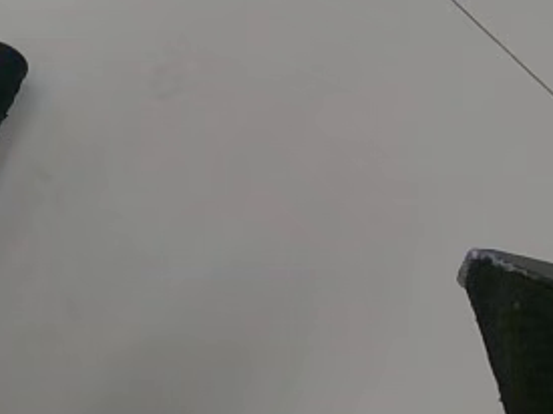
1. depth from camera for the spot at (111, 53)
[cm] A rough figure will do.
22
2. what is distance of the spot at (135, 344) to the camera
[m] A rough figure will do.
0.20
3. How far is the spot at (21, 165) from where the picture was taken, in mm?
200
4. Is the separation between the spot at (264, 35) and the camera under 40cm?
yes
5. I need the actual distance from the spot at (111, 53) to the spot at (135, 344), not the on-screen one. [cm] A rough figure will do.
8
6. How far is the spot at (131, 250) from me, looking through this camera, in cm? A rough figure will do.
20
